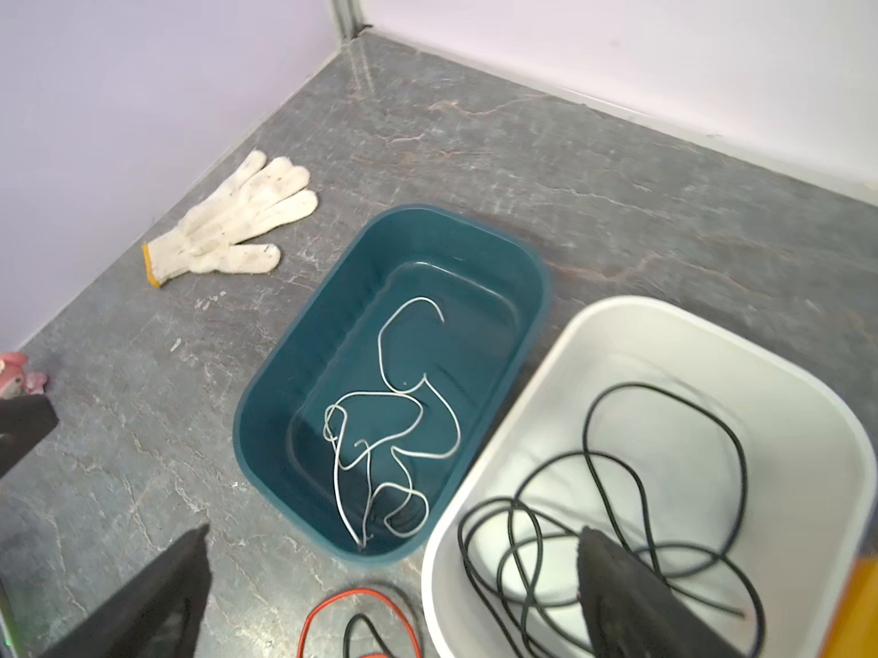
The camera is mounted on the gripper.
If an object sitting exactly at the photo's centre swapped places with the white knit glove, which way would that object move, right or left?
left

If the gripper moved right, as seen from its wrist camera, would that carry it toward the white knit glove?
no

